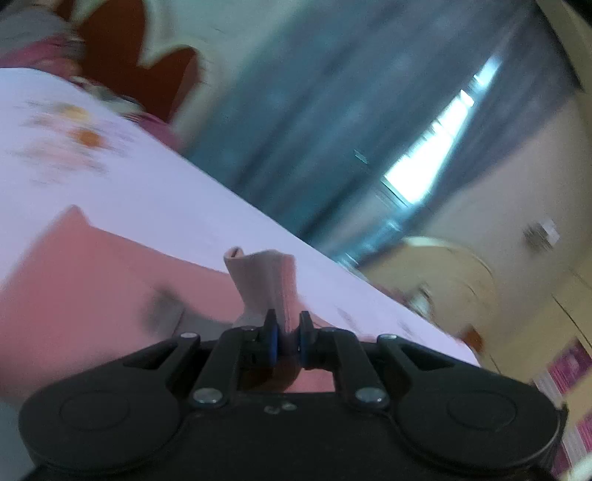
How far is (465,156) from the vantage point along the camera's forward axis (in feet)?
4.091

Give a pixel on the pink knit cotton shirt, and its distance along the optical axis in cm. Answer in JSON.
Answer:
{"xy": [93, 281], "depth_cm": 18.8}

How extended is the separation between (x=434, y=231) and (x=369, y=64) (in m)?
1.083

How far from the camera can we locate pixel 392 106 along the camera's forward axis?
1.142 m

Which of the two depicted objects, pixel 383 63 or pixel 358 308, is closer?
pixel 358 308

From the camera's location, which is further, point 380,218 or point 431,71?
point 380,218

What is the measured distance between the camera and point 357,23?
935 mm

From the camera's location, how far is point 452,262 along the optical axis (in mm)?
1648

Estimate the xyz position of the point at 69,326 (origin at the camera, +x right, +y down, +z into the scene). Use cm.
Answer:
(-15.8, 5.4, 14.6)

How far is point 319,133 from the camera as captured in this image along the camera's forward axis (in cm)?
122.6

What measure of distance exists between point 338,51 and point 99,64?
48.61 inches

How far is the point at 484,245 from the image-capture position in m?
1.622

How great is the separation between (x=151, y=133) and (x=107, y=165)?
956 mm

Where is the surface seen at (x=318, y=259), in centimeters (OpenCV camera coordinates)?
(6.1, 1.7, 58.1)

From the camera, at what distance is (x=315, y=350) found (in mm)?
101

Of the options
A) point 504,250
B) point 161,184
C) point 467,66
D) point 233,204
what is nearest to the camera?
point 161,184

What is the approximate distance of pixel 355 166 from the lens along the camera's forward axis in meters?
1.297

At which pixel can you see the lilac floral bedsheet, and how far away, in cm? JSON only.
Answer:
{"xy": [155, 192], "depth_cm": 34.8}

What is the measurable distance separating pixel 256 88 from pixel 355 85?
464 mm
